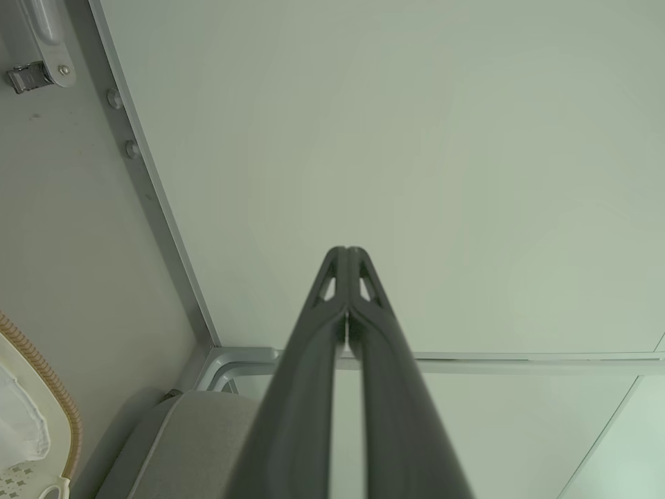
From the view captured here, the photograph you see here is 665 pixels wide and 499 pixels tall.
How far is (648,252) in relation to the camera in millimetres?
638

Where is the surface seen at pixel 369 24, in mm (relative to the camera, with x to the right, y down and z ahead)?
(56, -336, 487)

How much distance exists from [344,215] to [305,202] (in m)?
0.082

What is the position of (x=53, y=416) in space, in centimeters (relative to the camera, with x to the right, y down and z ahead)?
(-33.0, 19.9, 39.4)

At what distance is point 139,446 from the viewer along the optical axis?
2.010 ft

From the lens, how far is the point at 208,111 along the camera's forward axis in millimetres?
587

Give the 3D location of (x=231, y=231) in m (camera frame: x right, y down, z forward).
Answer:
(-0.217, -0.039, 0.729)

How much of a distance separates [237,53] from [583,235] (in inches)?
27.76

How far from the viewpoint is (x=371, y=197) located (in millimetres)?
650

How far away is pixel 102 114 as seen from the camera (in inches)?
24.49

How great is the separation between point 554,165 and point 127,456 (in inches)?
35.98

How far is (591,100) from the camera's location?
0.501m

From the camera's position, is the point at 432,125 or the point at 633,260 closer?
the point at 432,125

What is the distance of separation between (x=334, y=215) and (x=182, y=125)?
329 mm

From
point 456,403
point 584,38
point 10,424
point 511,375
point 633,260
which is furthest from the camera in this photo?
point 456,403

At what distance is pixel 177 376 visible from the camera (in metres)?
0.873

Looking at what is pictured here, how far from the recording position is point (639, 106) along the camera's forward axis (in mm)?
496

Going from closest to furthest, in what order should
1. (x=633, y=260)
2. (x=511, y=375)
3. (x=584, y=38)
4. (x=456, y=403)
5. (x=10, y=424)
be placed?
(x=10, y=424) < (x=584, y=38) < (x=633, y=260) < (x=511, y=375) < (x=456, y=403)

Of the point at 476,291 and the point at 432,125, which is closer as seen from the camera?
the point at 432,125

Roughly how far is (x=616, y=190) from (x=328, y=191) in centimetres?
51.7

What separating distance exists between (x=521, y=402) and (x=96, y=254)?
1.118m

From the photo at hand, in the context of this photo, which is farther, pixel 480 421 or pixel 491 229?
pixel 480 421

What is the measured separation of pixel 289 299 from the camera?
824 millimetres
